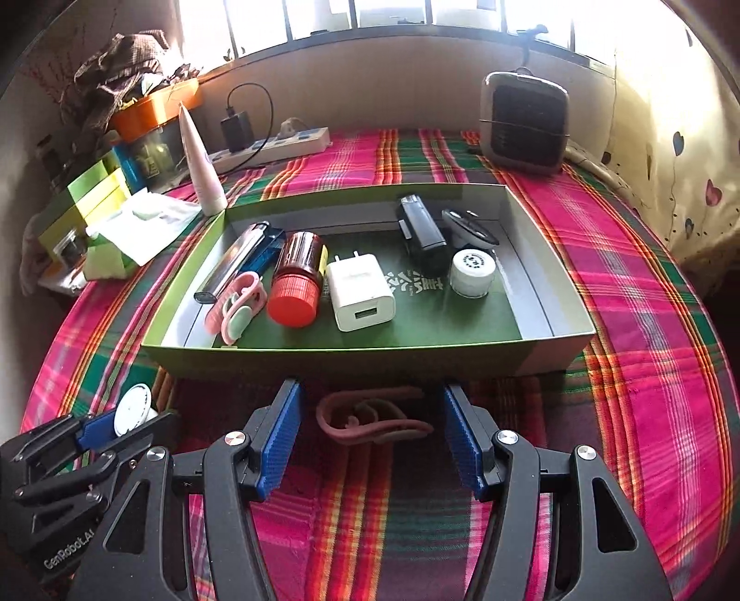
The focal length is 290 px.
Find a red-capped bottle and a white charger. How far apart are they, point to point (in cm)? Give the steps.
Red-capped bottle: at (296, 287), depth ≈ 14.8 cm
White charger: at (361, 291), depth ≈ 15.1 cm
Offset across the image ≈ 3.5 cm
Depth offset = 15.1 - 14.8 = 0.3 cm
Total distance = √(offset across the image² + depth offset²) = √(3.5² + 0.3²) = 3.5 cm
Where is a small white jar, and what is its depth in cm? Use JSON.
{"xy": [472, 273], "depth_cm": 15.7}
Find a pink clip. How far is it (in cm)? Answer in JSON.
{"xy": [370, 419], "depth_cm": 12.0}
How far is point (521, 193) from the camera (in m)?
0.260
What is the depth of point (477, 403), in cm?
12.7
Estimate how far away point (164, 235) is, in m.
0.260
